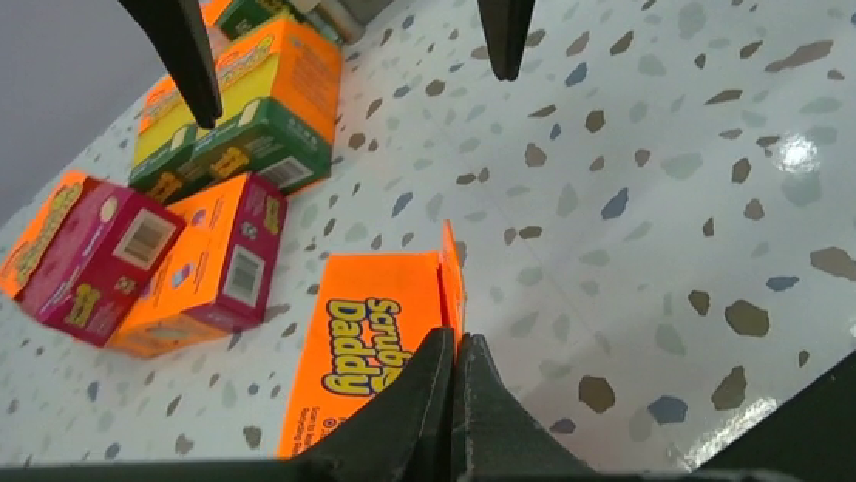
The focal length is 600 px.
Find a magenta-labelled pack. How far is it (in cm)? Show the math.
Location: (141, 252)
Edge pixels: (41, 322), (131, 190)
Apparent span = √((131 − 41)² + (322 − 190)²) = 160 px
True span ≈ 9.9 cm
Distance from the camera = focal length × true span ÷ apparent span = 600 × 9.9 ÷ 160 = 37.1 cm
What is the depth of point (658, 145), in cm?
31.0
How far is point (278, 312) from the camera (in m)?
0.40
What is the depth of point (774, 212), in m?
0.26
